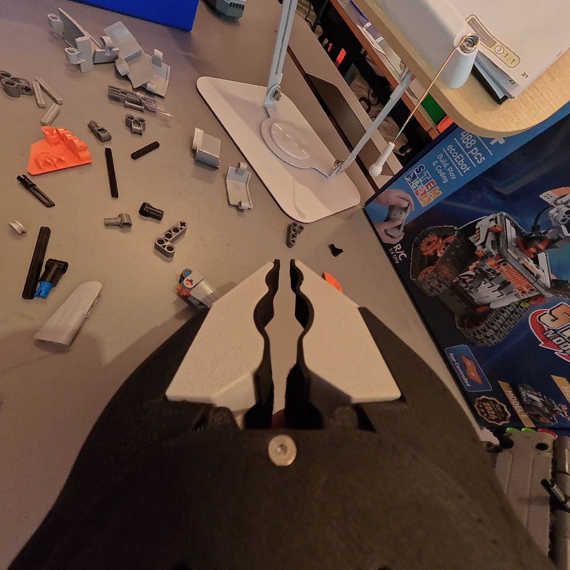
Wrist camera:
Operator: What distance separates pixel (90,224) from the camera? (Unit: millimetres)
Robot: 165 millimetres
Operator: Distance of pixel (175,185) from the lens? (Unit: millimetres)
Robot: 214 millimetres
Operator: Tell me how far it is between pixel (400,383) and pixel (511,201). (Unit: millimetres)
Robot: 272 millimetres
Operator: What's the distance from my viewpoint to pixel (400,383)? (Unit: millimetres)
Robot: 67 millimetres
